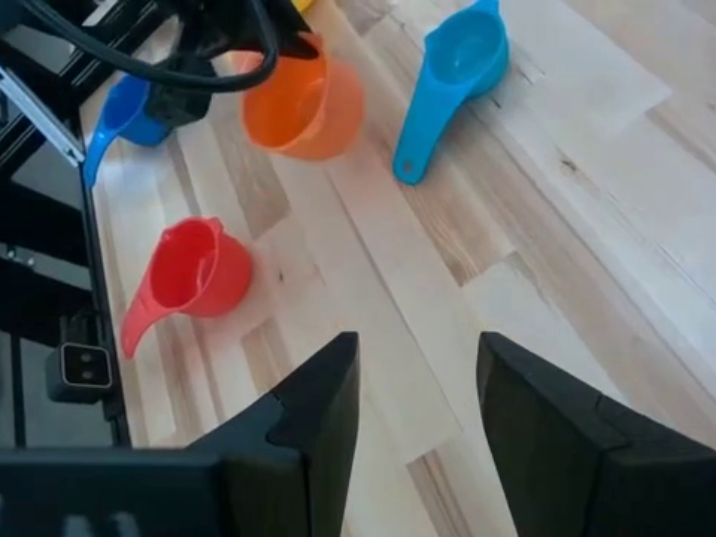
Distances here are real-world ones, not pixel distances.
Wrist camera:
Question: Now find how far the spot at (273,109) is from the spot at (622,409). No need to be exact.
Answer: 16 in

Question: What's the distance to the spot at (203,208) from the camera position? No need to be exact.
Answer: 19 in

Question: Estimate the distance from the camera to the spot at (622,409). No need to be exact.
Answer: 3 in

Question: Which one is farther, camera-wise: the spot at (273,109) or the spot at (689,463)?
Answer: the spot at (273,109)

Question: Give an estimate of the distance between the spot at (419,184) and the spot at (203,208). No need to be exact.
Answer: 9 in

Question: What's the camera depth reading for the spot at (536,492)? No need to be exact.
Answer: 3 in

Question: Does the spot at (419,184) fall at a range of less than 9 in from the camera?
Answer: no

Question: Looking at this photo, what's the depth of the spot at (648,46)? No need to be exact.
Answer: 12 in

